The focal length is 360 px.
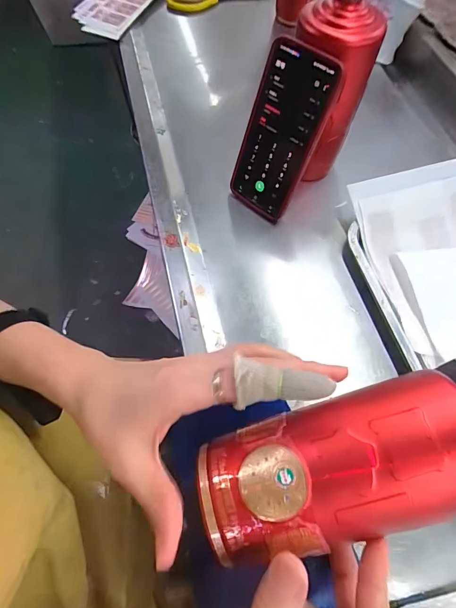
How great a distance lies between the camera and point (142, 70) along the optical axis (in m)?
0.58

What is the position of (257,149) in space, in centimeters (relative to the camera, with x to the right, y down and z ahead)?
(3.3, -17.5, 40.4)

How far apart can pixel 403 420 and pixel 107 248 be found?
122.2 centimetres

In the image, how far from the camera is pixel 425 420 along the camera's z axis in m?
0.20

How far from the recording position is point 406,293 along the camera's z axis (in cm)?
39.4

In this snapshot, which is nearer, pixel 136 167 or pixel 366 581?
pixel 366 581

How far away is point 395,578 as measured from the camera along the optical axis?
278mm

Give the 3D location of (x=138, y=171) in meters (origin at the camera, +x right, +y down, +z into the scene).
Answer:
(-0.361, -0.536, 1.435)

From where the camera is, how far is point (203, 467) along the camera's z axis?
0.23m

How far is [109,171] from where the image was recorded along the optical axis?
157.0 cm

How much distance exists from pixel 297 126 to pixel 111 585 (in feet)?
1.46

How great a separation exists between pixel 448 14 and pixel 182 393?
80.1 centimetres

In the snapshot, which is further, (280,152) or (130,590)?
(280,152)

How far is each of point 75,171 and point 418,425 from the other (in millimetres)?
1819

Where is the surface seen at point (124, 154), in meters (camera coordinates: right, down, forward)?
(-0.436, -0.634, 1.505)

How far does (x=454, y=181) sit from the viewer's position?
417mm

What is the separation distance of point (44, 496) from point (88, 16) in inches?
30.83

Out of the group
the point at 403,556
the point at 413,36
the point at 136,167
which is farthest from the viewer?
the point at 136,167

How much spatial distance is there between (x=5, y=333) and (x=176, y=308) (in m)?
0.16

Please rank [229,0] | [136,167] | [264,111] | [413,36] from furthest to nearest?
[136,167] → [229,0] → [413,36] → [264,111]

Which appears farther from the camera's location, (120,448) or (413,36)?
(413,36)

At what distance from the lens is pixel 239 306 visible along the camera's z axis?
0.39 meters

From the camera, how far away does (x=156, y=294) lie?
26.44 inches
